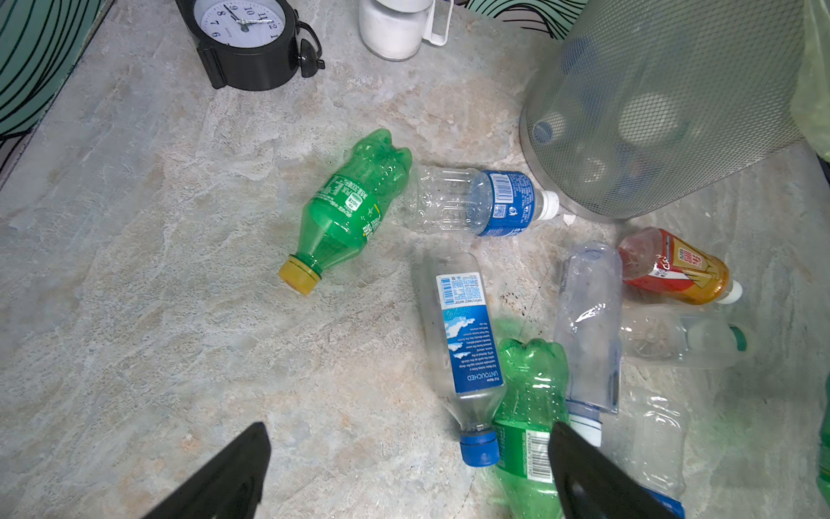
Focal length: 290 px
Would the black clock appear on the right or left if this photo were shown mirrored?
right

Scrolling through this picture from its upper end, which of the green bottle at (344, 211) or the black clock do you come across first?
the black clock

